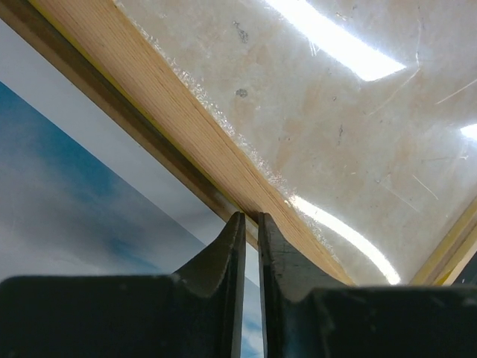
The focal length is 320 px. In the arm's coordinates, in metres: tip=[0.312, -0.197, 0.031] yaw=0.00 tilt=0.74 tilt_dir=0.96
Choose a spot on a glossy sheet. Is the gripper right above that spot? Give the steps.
Glossy sheet: pixel (347, 112)
Going straight down, the gripper lands at: (234, 207)
Offset right in the picture: about 0.073 m
Offset up in the picture: about 0.046 m
Picture right, in the arm's axes = (cos(yaw), sin(yaw)) = (cos(0.00), sin(0.00)) = (1.000, 0.000)
Picture up, in the arm's axes = (-sin(yaw), cos(yaw)) = (0.000, 1.000)
Move = offset right * picture right + offset up * picture up = 0.073 * (1.000, 0.000) + 0.046 * (0.000, 1.000) = (0.073, 0.046) m
Target = tip + move = (0.312, -0.197) + (0.073, 0.046) = (0.385, -0.151) m
Distance to move = sqrt(0.073^2 + 0.046^2) = 0.086 m
Lined up (within 0.02 m)? 0.086 >= 0.02, so no
